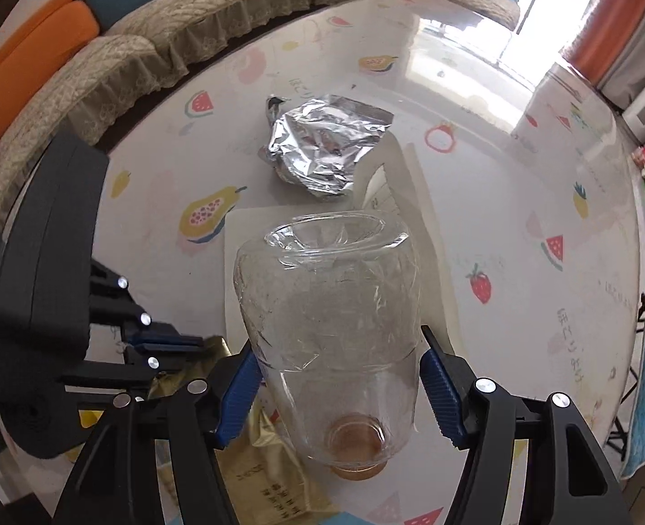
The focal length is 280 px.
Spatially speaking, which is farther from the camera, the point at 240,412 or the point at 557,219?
the point at 557,219

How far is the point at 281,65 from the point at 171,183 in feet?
0.666

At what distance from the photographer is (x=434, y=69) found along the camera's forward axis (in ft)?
0.946

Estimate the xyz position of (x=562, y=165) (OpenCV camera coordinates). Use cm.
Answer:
(31.2, -12.9, 24.3)

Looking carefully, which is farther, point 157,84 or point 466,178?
point 157,84

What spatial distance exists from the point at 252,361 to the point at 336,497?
144 millimetres

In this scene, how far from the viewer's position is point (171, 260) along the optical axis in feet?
0.661

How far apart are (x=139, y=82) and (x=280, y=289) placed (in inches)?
34.66

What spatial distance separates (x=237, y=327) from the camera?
0.185 m

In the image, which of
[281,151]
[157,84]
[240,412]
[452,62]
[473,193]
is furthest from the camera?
[157,84]

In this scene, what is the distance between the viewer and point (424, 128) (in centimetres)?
24.6

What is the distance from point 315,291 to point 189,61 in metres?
0.984

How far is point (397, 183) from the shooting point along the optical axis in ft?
0.491

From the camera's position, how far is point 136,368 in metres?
0.118

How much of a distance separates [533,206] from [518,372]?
0.167m

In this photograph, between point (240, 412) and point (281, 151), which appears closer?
point (240, 412)

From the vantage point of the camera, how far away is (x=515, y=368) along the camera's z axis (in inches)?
6.76

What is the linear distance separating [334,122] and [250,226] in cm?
11.4

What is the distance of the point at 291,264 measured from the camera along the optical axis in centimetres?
8.8

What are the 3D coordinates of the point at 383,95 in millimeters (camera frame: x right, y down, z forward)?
(65, -186, 262)

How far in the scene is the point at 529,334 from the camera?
180mm

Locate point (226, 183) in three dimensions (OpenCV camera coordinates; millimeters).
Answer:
(-84, -68, 223)

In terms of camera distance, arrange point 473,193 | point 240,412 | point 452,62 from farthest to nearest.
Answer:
point 452,62, point 473,193, point 240,412
